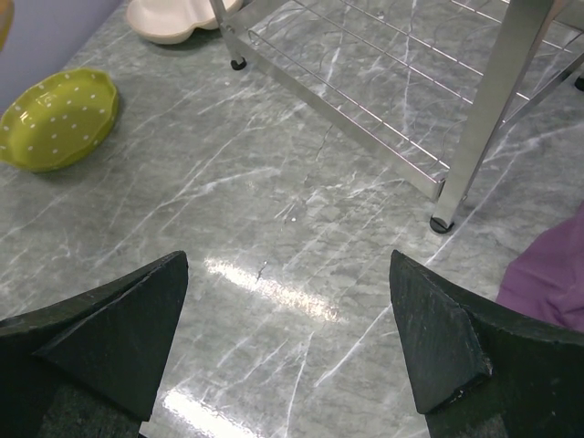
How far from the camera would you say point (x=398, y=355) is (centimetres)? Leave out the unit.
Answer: 32.8
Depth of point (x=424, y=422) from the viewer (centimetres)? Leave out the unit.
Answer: 10.5
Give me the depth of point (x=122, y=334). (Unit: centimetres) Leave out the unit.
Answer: 9.6
